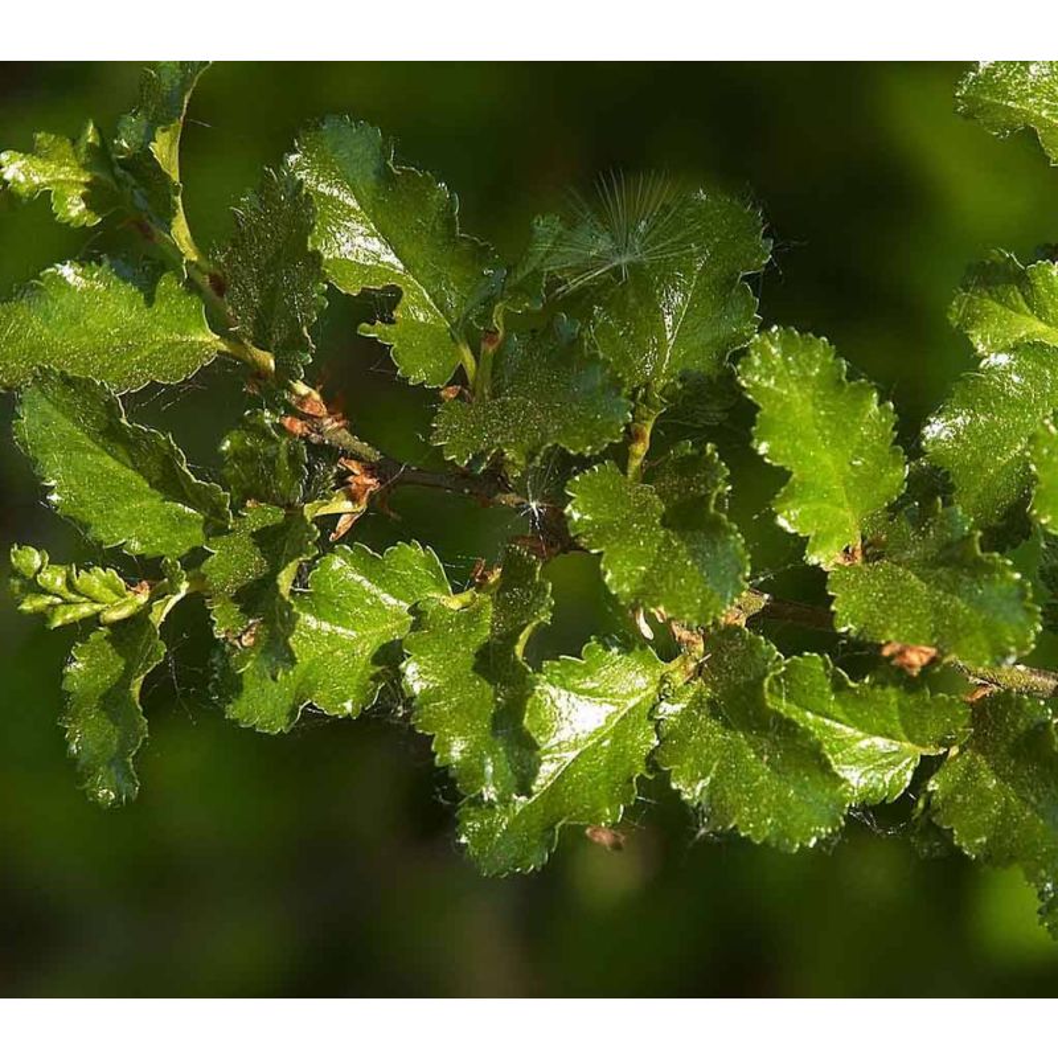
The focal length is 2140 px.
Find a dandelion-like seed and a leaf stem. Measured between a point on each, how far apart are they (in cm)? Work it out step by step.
Dandelion-like seed: pixel (623, 229), depth ≈ 18.0 cm
Leaf stem: pixel (642, 431), depth ≈ 16.8 cm
Difference in the image plane ≈ 1.8 cm
Depth difference = 18.0 − 16.8 = 1.2 cm
Distance = √(difference in the image plane² + depth difference²) = √(1.8² + 1.2²) = 2.2 cm
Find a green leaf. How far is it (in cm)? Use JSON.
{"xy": [392, 242], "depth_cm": 16.9}
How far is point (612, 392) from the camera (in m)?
0.16
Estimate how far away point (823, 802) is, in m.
0.16
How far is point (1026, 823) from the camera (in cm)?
16.2
